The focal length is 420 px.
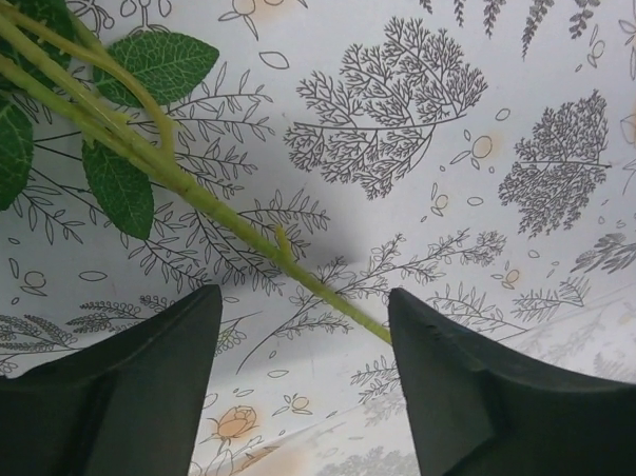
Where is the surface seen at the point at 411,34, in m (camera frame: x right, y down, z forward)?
(0.030, -0.066, 0.134)

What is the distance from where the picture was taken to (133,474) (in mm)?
77

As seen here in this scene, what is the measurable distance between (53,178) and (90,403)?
82mm

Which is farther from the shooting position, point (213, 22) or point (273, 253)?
point (273, 253)

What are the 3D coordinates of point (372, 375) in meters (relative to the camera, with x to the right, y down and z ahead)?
(0.026, 0.066, 0.197)

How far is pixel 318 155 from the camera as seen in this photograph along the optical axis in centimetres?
14.1

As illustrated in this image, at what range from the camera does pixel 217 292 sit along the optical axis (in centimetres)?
14.6

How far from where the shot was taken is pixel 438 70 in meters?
0.142

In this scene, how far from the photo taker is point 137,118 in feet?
0.381

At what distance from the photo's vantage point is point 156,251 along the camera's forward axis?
0.445 ft

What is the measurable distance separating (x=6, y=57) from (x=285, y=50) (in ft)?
0.231

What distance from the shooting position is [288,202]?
14.4cm

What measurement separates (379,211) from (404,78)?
0.048 meters

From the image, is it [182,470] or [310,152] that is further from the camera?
[310,152]

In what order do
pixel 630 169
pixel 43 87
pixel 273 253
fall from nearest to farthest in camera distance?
1. pixel 43 87
2. pixel 273 253
3. pixel 630 169

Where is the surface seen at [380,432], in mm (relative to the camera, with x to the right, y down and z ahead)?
(33, 103, 217)

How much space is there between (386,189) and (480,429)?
0.324 feet

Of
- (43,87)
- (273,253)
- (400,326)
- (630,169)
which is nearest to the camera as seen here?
(43,87)

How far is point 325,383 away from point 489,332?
0.295 ft

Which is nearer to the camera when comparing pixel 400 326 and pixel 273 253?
pixel 400 326

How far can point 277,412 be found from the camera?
0.186m

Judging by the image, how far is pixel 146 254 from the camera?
135 mm

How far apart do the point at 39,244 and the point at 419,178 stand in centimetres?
13.1
